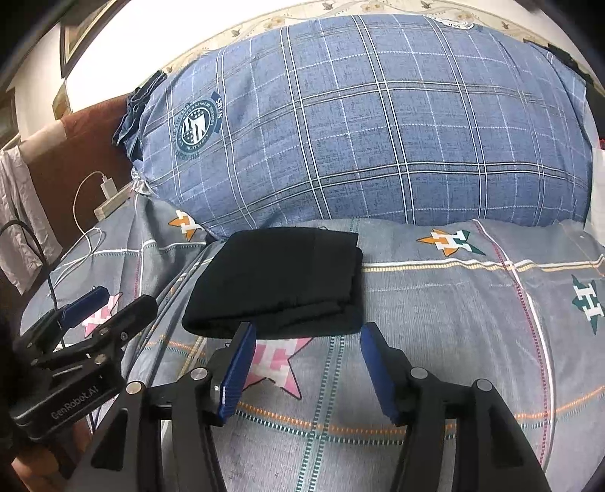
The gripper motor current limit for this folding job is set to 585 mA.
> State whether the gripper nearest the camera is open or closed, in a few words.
The gripper is open.
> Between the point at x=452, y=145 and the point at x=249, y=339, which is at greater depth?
Between the point at x=452, y=145 and the point at x=249, y=339, the one lying at greater depth is the point at x=452, y=145.
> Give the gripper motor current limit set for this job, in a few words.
585 mA
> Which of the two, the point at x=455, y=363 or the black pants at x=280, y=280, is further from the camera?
Of the point at x=455, y=363 and the black pants at x=280, y=280, the camera is farther from the black pants at x=280, y=280.
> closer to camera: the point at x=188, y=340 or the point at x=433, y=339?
Of the point at x=188, y=340 and the point at x=433, y=339, the shallower in depth is the point at x=433, y=339.
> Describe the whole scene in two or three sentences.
A folded black cloth item lies on a grey-blue bedspread decorated with stars and stitched lines. Behind it is a large blue plaid cushion or bundle, with a white cable and adapter to the left. Black robot gripper parts with blue pads reach in from the bottom and left edges.
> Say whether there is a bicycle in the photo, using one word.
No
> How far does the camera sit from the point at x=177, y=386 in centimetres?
The distance between the lens and the point at x=177, y=386 is 6.5 centimetres.
